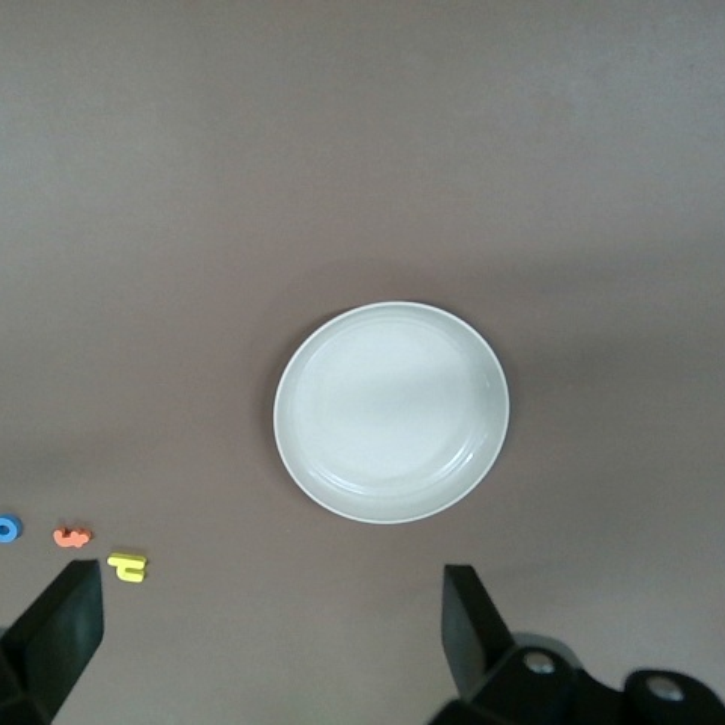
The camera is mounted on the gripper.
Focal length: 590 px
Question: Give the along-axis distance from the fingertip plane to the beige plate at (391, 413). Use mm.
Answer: Around 345 mm.

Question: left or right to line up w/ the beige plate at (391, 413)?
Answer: Right.

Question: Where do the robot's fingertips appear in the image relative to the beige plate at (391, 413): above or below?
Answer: Below.

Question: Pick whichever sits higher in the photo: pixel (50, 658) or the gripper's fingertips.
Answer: The gripper's fingertips.

